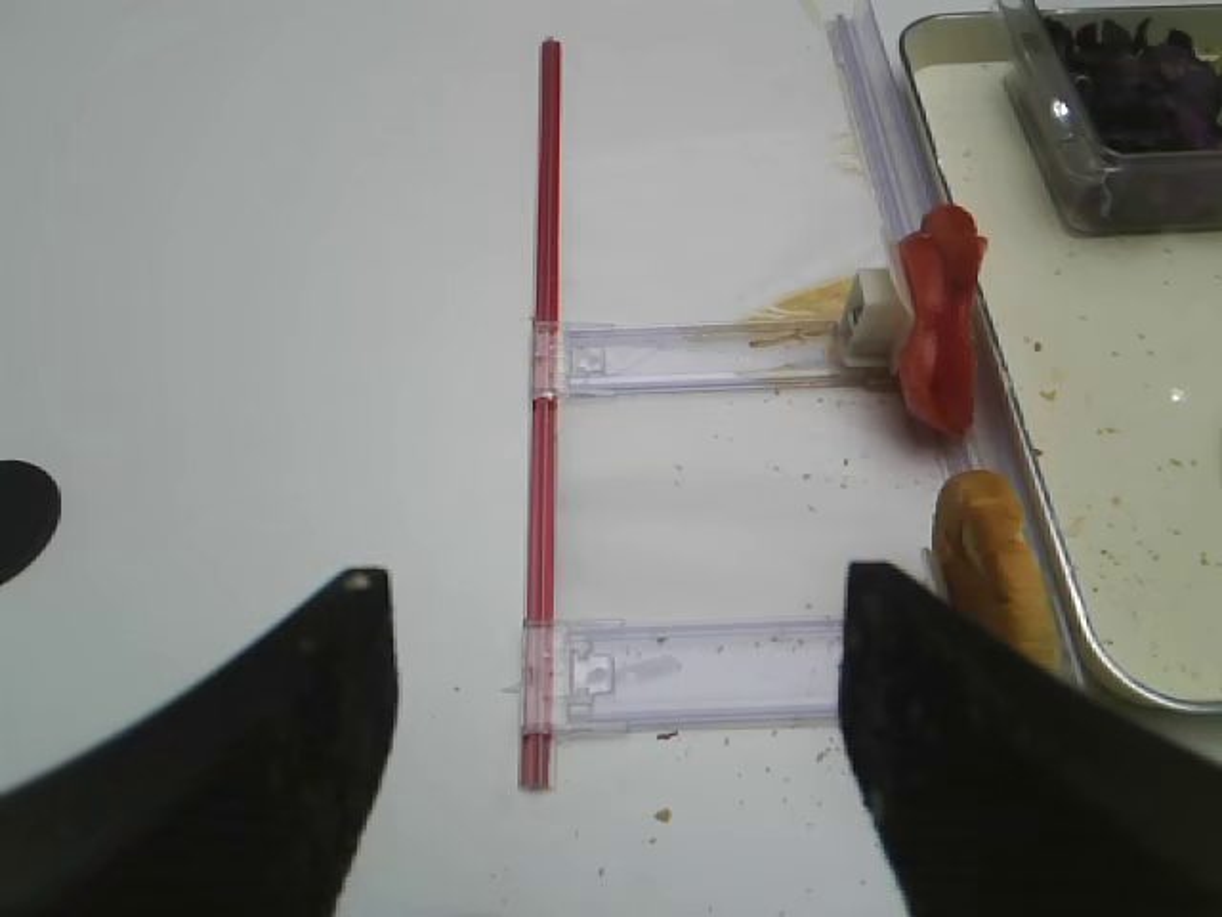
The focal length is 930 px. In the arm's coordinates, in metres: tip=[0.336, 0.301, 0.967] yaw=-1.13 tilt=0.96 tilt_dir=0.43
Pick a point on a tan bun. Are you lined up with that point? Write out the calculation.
Tan bun: pixel (986, 558)
Where the gripper would land if lowered vertically: (606, 875)
Offset right in the picture ~ 0.105 m
Offset up in the picture ~ 0.065 m
Picture right, in the arm's axes = (cos(yaw), sin(yaw)) = (cos(-1.13), sin(-1.13)) = (0.427, -0.904)
Picture up, in the arm's axes = (-sin(yaw), cos(yaw)) = (0.904, 0.427)
Move = offset right * picture right + offset up * picture up = 0.105 * (0.427, -0.904) + 0.065 * (0.904, 0.427) = (0.104, -0.067) m
Target = tip + move = (0.336, 0.301) + (0.104, -0.067) = (0.440, 0.234) m
Distance to move = sqrt(0.104**2 + (-0.067)**2) = 0.124 m
Lined up (within 0.02 m)? 0.124 >= 0.02, so no
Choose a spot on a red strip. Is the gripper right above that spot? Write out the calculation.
Red strip: pixel (541, 568)
Where the gripper would land if lowered vertically: (606, 875)
Offset right in the picture ~ -0.023 m
Offset up in the picture ~ 0.104 m
Picture right, in the arm's axes = (cos(yaw), sin(yaw)) = (cos(-1.13), sin(-1.13)) = (0.427, -0.904)
Picture up, in the arm's axes = (-sin(yaw), cos(yaw)) = (0.904, 0.427)
Move = offset right * picture right + offset up * picture up = -0.023 * (0.427, -0.904) + 0.104 * (0.904, 0.427) = (0.084, 0.065) m
Target = tip + move = (0.336, 0.301) + (0.084, 0.065) = (0.420, 0.366) m
Distance to move = sqrt(0.084**2 + 0.065**2) = 0.106 m
Lined up (within 0.02 m)? 0.106 >= 0.02, so no
